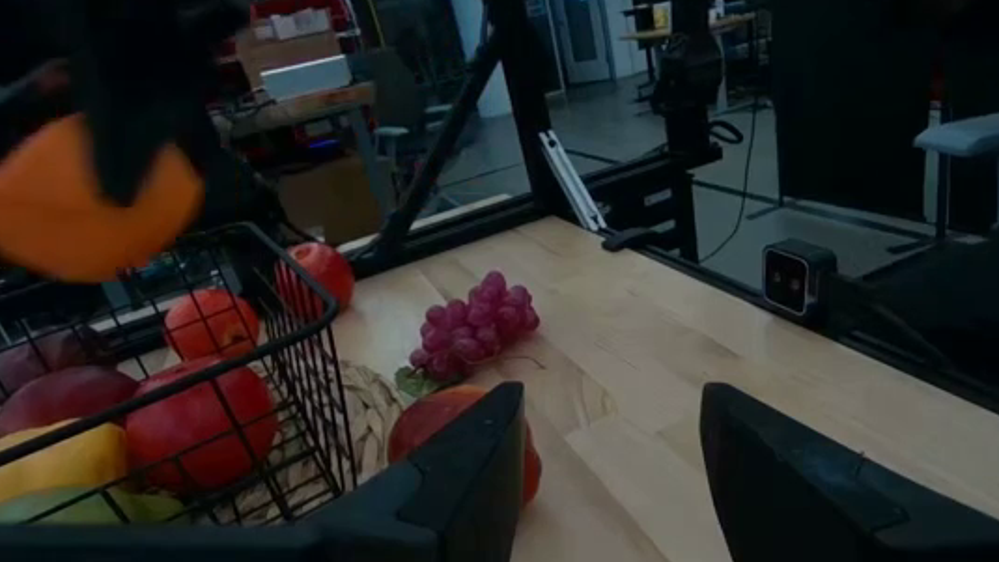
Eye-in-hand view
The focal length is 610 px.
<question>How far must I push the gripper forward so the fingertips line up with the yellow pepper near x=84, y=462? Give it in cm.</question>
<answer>19</answer>
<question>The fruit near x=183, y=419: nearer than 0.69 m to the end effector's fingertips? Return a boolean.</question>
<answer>True</answer>
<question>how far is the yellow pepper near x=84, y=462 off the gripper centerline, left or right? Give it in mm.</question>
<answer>279 to the left</answer>
